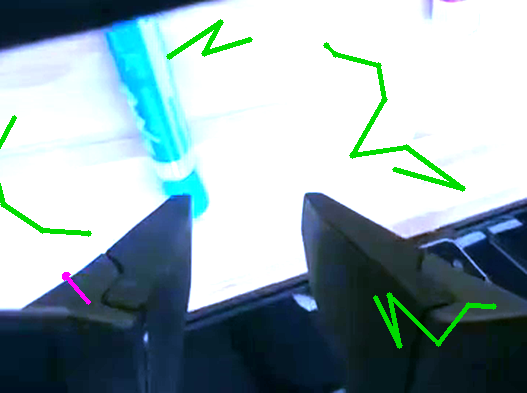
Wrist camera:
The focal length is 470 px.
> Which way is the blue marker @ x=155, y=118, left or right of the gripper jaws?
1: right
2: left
2
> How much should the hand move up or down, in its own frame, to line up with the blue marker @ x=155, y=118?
0.4 cm up
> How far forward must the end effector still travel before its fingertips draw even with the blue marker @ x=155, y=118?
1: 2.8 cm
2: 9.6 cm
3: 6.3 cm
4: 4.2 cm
3
